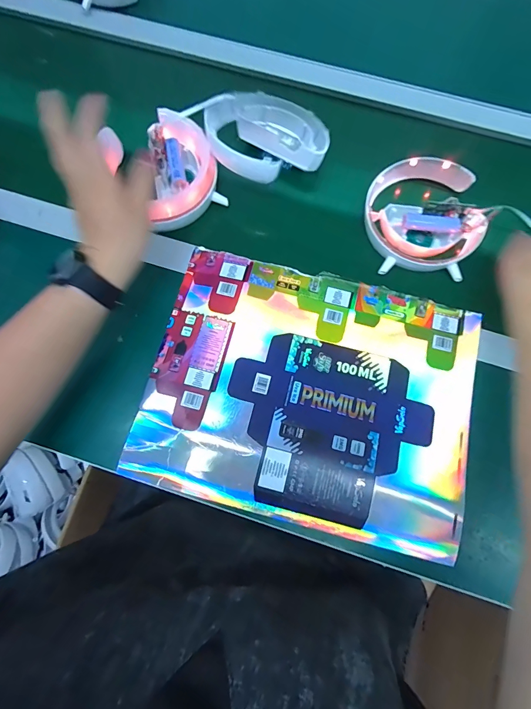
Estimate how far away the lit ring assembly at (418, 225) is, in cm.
46.6
